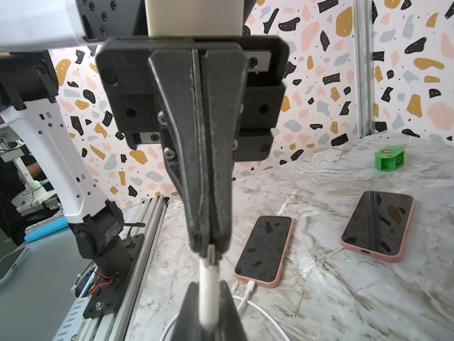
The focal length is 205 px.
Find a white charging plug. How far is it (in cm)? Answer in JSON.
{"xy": [208, 305], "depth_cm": 6.6}
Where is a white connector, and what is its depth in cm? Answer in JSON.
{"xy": [249, 283], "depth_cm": 31.7}
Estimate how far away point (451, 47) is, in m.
0.412
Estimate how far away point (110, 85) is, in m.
0.102
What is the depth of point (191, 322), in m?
0.069
